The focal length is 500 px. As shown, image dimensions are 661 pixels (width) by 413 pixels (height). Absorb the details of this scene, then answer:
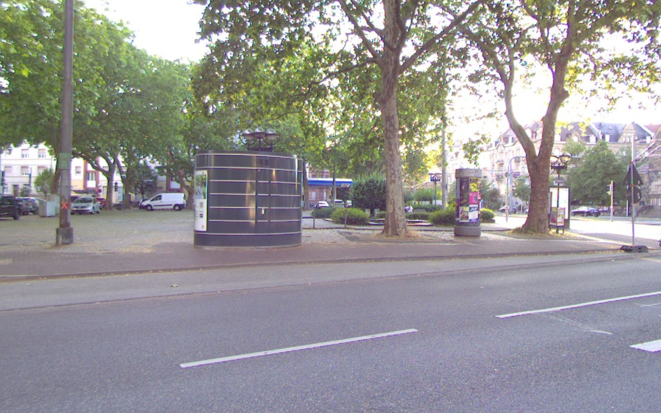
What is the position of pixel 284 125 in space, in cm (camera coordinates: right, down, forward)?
(-582, -966, 6240)

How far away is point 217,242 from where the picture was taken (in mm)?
14400

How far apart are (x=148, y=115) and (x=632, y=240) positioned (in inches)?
1441

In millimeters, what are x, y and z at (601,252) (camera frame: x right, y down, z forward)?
(8502, 1388, 16001)

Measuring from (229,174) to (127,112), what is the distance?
1112 inches

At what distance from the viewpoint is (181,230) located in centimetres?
1991

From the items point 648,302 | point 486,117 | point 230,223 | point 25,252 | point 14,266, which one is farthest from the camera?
point 486,117

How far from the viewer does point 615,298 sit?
8.02 meters

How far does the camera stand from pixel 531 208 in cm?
2344

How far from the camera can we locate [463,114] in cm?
3195

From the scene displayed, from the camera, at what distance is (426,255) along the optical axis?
1509 cm

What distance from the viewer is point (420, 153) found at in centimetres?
5991

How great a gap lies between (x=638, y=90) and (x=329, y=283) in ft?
75.0

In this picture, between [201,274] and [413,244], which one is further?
[413,244]

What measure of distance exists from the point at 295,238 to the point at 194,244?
3.07 meters

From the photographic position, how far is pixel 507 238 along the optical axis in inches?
747

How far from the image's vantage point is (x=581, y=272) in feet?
37.5

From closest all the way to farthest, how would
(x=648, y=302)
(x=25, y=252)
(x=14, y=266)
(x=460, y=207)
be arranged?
(x=648, y=302) → (x=14, y=266) → (x=25, y=252) → (x=460, y=207)

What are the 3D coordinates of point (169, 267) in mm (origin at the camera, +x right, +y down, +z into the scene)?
(-3794, 1372, 11817)

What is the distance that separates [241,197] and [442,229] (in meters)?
11.8

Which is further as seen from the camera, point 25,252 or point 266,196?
point 266,196

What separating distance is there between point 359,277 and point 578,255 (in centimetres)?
827

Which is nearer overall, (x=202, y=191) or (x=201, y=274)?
(x=201, y=274)
